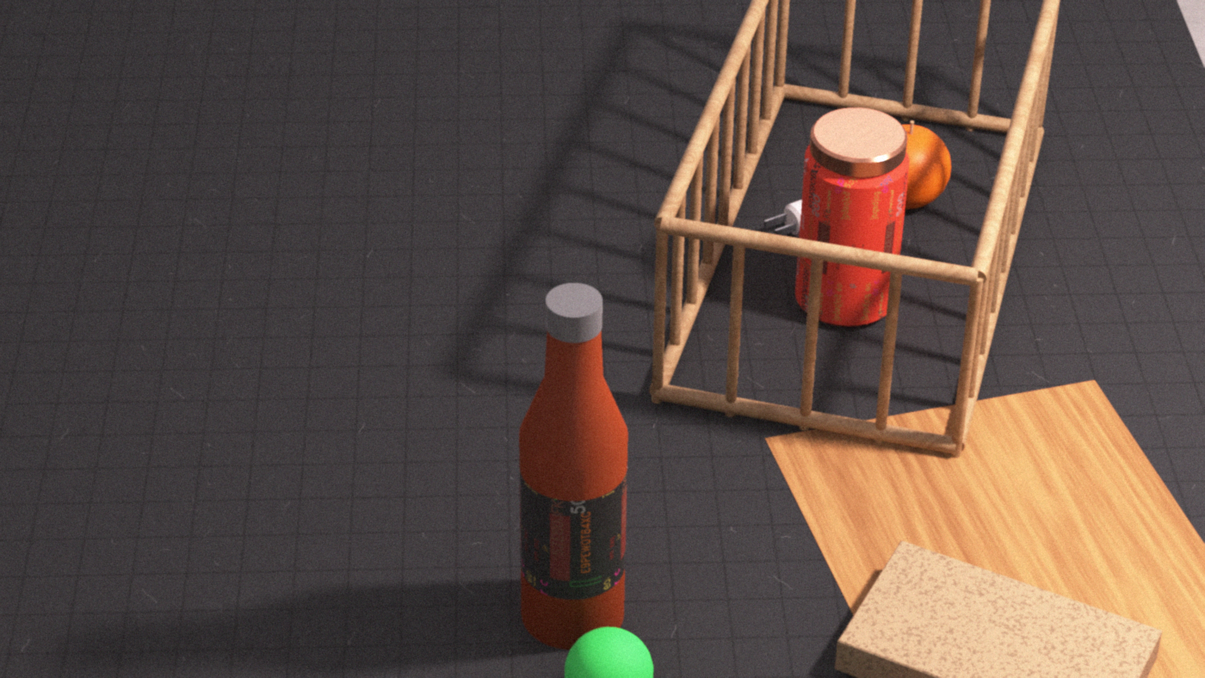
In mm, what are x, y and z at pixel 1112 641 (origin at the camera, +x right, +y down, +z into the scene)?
(289, 171, 1463)

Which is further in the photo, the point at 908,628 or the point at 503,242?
the point at 503,242

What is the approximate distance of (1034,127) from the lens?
1839mm

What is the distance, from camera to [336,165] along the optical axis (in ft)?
6.124

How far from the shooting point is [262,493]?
1590mm

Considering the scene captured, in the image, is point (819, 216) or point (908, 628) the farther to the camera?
point (819, 216)

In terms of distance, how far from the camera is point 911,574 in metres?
1.504

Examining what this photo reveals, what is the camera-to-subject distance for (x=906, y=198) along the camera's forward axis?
1804 millimetres

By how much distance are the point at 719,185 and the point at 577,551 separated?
0.413 m

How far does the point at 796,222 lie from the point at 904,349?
138mm

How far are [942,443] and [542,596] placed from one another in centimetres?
29.9

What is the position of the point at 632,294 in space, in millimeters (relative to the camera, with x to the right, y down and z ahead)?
(20, -30, 1751)

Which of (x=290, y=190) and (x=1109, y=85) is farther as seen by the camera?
(x=1109, y=85)

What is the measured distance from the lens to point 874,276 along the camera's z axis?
5.559 feet

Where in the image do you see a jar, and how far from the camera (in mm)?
[853, 209], 1657 mm

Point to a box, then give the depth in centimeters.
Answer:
(984, 627), 147.1 centimeters

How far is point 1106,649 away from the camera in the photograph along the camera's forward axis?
4.785 feet

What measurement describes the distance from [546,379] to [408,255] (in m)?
0.410

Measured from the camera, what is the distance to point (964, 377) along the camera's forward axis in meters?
1.581
